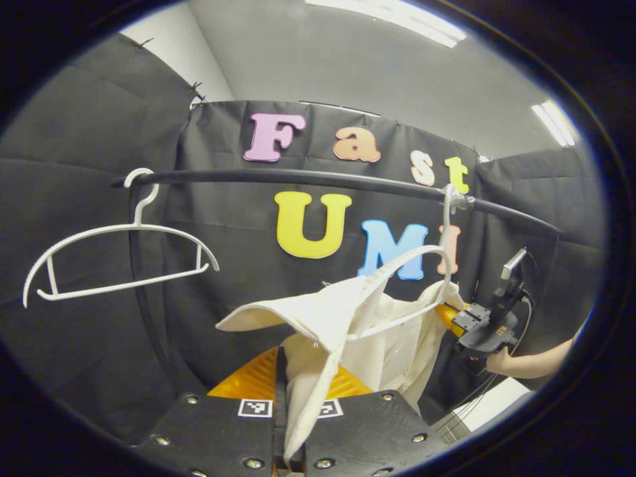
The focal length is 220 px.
Input: How far away does the point at (x=437, y=173) sit from the point where this was shot?
A. 113 cm B. 62 cm
Output: A.
Input: Given the point at (x=419, y=121) and the rail located at (x=288, y=177), return the one farther from the camera.
A. the point at (x=419, y=121) B. the rail located at (x=288, y=177)
Output: A.
Input: how far away is the point at (x=256, y=107) from the camera in this shot
A. 208 cm B. 100 cm
Output: B.
Input: Find which of the point at (x=217, y=171) and the point at (x=315, y=111) lies farther from the camera.
A. the point at (x=217, y=171) B. the point at (x=315, y=111)
Output: B.
Input: In the actual world, the point at (x=217, y=171) is how far from the rail located at (x=288, y=177)?
A. 9 cm B. 7 cm
Output: A.
Input: distance from camera to the point at (x=131, y=212)?
A. 3 cm B. 23 cm C. 6 cm D. 11 cm
Output: B.
Input: distance camera the point at (x=430, y=121)
A. 462 cm B. 210 cm C. 1015 cm
Output: B.
